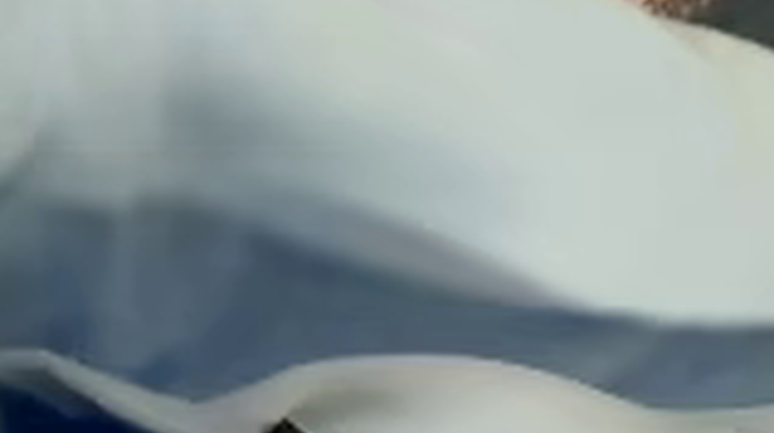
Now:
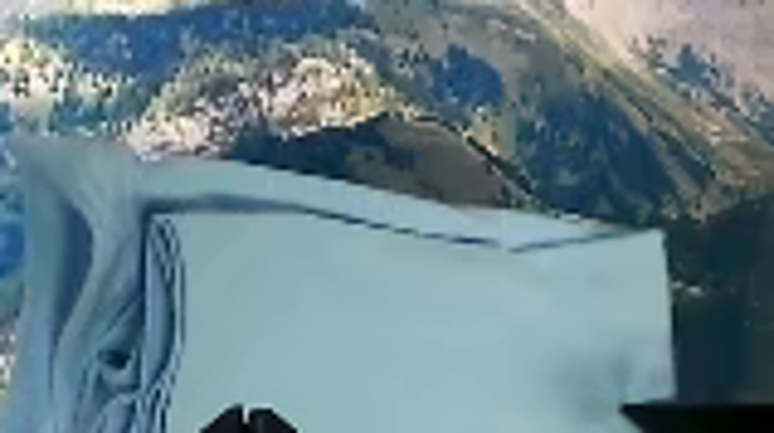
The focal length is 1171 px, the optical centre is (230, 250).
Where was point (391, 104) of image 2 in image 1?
out of view
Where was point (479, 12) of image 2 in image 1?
out of view
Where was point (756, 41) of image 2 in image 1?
out of view
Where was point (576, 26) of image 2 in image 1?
out of view
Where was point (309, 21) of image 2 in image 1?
out of view
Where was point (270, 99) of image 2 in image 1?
out of view
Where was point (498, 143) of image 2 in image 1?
out of view
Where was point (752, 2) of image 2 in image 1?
out of view
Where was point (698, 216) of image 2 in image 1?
out of view
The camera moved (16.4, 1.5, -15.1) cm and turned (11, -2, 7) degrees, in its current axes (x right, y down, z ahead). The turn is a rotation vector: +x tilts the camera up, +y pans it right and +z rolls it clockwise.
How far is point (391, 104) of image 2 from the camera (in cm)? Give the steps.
In image 1: out of view, so can't triangulate
Depth by eye: about 57.7 cm
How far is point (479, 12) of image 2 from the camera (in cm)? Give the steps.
In image 1: out of view, so can't triangulate
Depth by eye: about 60.1 cm
